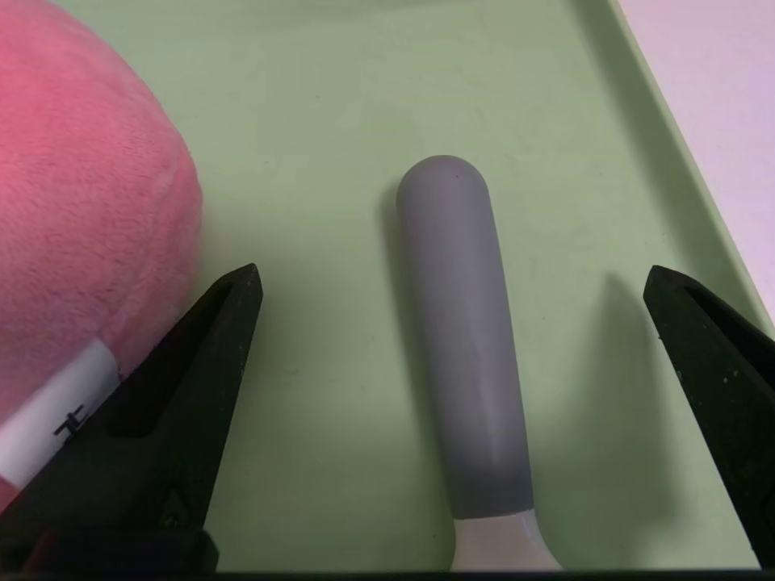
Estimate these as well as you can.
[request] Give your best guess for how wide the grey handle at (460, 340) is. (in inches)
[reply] 0.9 inches
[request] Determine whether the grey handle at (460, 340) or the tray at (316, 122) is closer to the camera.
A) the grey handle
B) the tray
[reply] A) the grey handle
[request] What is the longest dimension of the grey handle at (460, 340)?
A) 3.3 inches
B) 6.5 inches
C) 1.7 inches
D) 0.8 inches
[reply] A) 3.3 inches
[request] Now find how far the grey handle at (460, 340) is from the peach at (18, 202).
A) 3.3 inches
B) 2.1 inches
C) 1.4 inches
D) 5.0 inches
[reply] A) 3.3 inches
